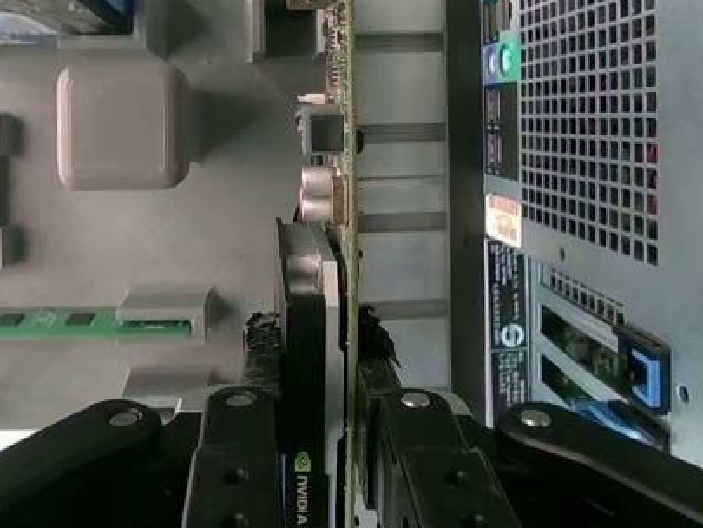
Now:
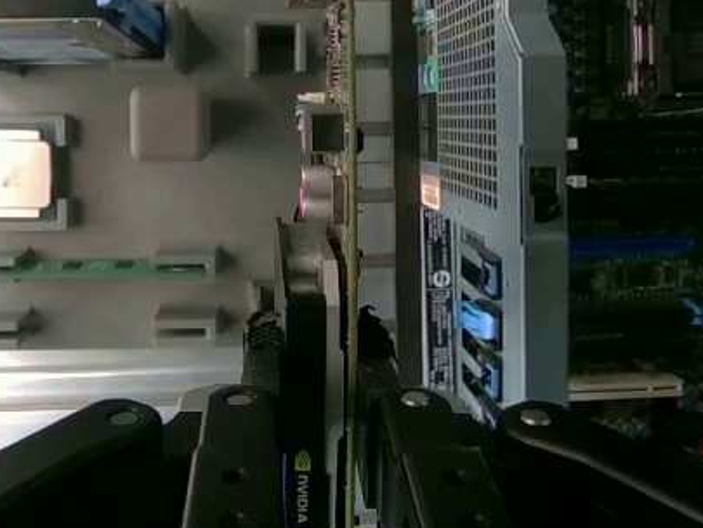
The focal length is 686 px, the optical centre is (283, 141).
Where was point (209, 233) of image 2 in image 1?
[197, 271]
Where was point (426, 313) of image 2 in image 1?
[491, 382]
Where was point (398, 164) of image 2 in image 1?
[453, 180]
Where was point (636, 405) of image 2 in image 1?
out of view
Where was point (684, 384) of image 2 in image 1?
out of view
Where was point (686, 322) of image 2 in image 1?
out of view
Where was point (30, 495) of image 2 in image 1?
on the gripper
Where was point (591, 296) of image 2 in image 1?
out of view
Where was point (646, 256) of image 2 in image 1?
out of view
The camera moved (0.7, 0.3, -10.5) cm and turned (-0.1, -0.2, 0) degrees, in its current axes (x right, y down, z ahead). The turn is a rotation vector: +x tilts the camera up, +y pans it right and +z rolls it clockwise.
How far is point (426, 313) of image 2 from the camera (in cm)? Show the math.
In image 1: (491, 382)
Lens distortion: small
With the camera's turn undone = (491, 382) rotated by (0.1, 0.2, 0) degrees = (493, 381)
Parallax in y = 381 - 313 = 68 px
Pixels from centre = 381 - 141 = 240 px
Depth = (focal length · move down - pixels from centre · move ahead) / parallax = (686 · 0.3 - 240 · (-10.5)) / 68 = (205.8 - (-2520)) / 68 = 2725.8 / 68 = 40.1 cm
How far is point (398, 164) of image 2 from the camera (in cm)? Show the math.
In image 1: (453, 180)
Lens distortion: small
With the camera's turn undone = (453, 180) rotated by (0.1, 0.2, 0) degrees = (456, 179)
Parallax in x = 456 - 398 = 58 px
Pixels from centre = 456 - 283 = 173 px
Depth = (focal length · move right - pixels from centre · move ahead) / parallax = (686 · 0.7 - 173 · (-10.5)) / 58 = (480.2 - (-1816.5)) / 58 = 2296.7 / 58 = 39.6 cm
